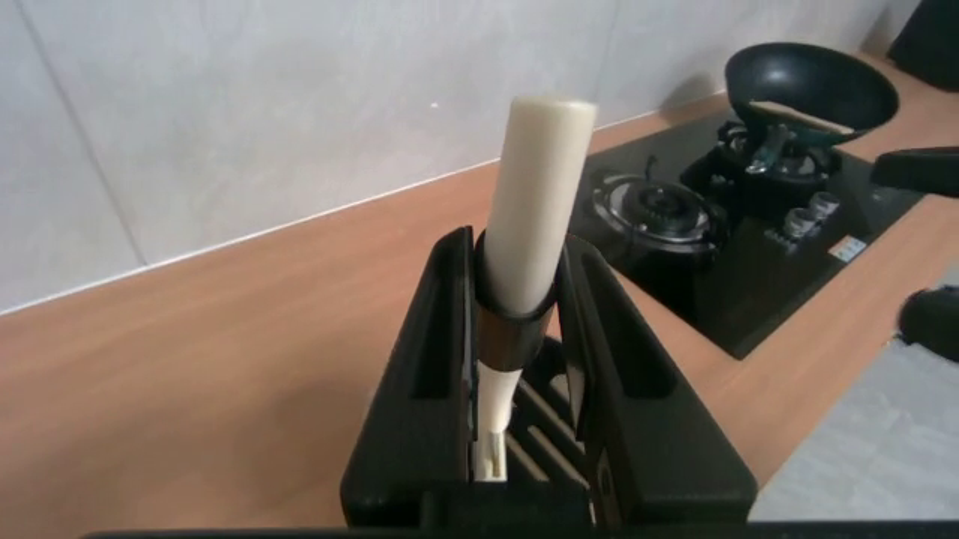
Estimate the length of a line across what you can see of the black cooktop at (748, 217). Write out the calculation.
Real span: about 36.1 cm
Endpoints: (643, 139), (830, 278)
Apparent span = sqrt((830 - 643)^2 + (278 - 139)^2) = 233 px
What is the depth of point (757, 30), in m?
0.95
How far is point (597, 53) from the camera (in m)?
0.75
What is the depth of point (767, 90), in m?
0.87
